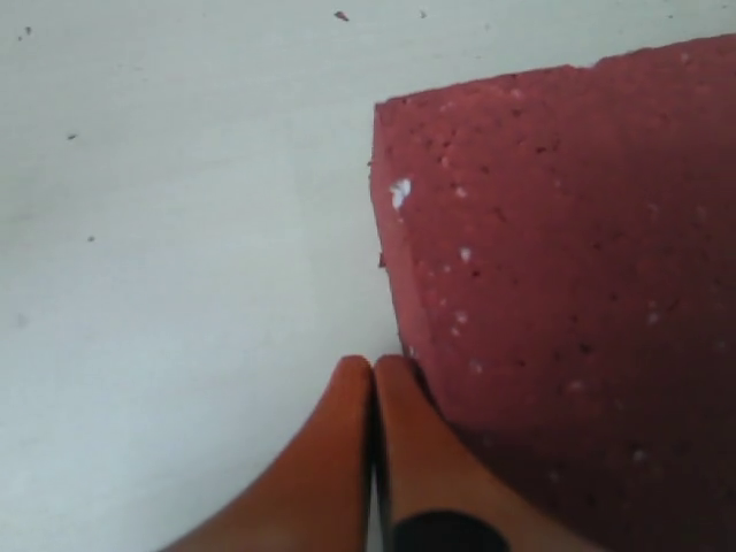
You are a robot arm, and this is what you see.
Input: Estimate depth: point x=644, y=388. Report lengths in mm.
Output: 98 mm
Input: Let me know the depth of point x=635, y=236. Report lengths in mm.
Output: 102 mm
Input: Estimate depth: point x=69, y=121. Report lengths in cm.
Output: 15.5 cm
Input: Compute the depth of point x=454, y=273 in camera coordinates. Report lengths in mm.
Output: 104 mm
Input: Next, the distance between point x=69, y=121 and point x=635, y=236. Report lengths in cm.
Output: 14.2 cm
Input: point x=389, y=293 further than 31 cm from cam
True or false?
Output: False
